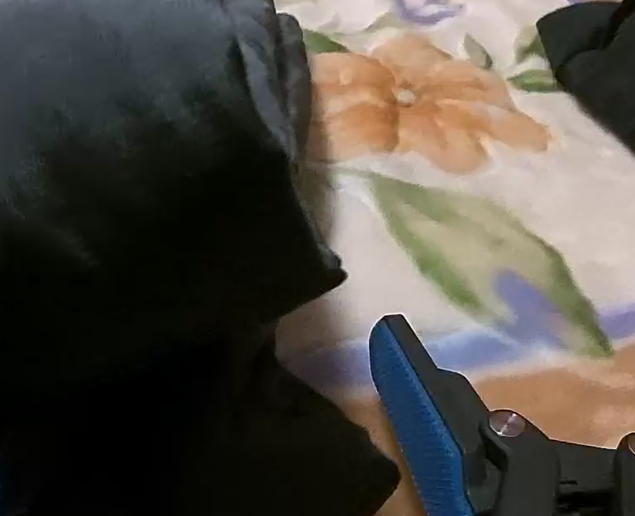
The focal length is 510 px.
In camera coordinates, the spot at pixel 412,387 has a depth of 0.094 m.
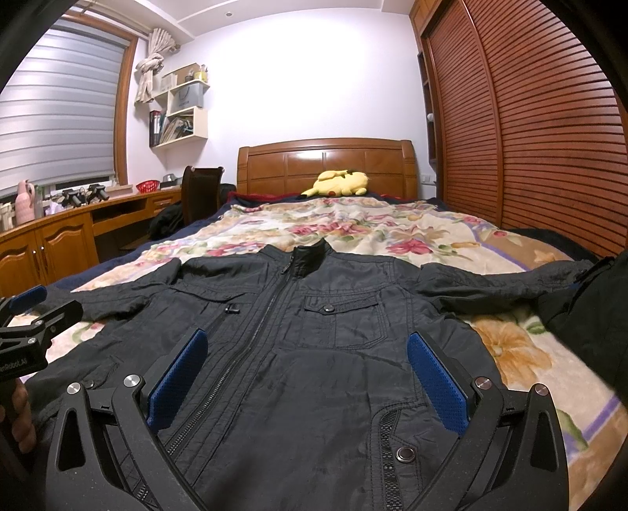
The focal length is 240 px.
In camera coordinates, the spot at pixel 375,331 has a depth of 0.281 m.
